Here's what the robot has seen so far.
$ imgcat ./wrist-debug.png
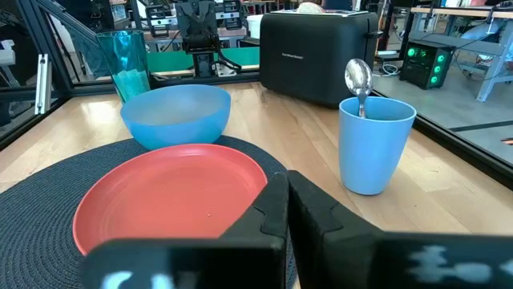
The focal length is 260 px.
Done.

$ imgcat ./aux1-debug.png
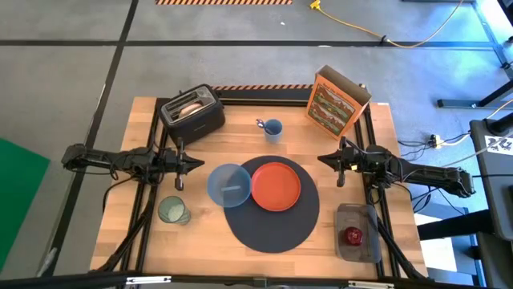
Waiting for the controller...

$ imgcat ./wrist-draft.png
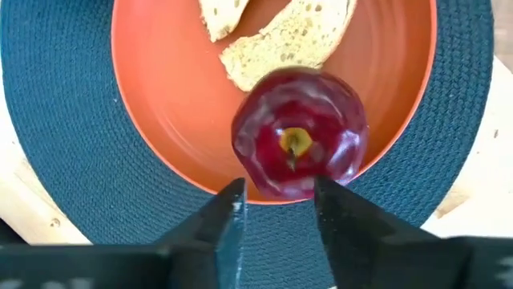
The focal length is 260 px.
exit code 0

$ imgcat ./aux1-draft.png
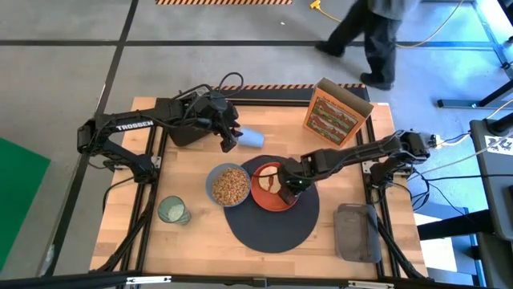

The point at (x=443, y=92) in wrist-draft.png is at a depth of 170 mm.
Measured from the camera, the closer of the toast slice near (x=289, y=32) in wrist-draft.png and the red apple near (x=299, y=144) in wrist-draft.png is the red apple.
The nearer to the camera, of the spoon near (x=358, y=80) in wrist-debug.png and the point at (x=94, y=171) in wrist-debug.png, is the spoon near (x=358, y=80) in wrist-debug.png.
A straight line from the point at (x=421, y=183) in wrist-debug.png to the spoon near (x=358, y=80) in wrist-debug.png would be 155 mm long.
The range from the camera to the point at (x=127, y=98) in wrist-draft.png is 183 mm.
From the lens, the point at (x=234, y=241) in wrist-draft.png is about 73 mm away.
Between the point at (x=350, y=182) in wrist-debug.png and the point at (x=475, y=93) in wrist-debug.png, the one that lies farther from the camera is the point at (x=475, y=93) in wrist-debug.png.
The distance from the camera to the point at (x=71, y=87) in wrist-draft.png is 227 mm.
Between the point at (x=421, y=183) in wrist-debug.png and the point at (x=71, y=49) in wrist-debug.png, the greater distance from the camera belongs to the point at (x=71, y=49) in wrist-debug.png.
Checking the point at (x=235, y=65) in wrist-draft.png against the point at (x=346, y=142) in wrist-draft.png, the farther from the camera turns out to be the point at (x=235, y=65) in wrist-draft.png.
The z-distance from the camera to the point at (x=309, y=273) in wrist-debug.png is 70 mm.
